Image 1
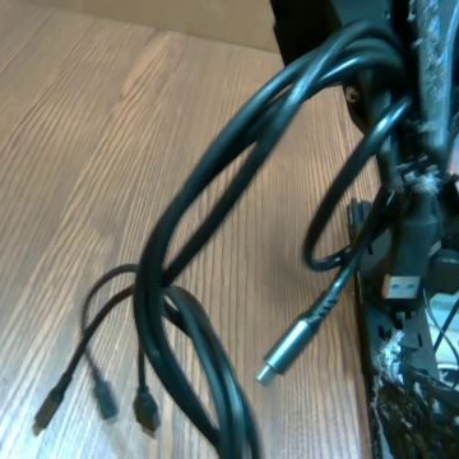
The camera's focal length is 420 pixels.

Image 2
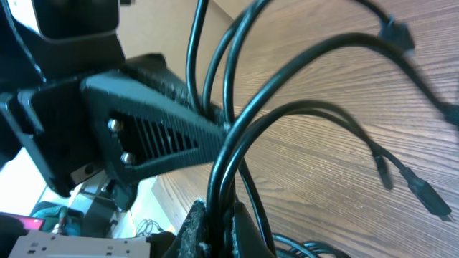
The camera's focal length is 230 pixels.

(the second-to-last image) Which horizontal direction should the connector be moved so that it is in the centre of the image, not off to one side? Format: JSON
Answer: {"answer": "right"}
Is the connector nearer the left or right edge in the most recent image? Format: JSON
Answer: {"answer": "right"}
